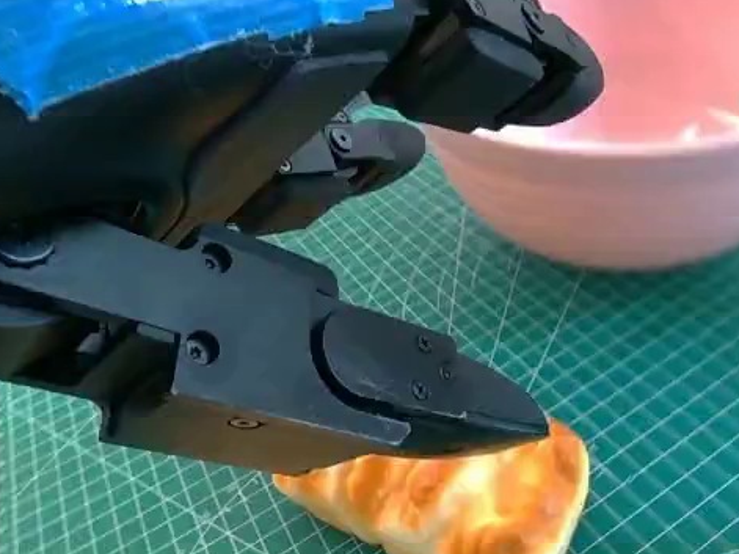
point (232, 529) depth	0.228 m
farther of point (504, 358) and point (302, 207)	Point (504, 358)
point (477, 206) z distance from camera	0.262 m
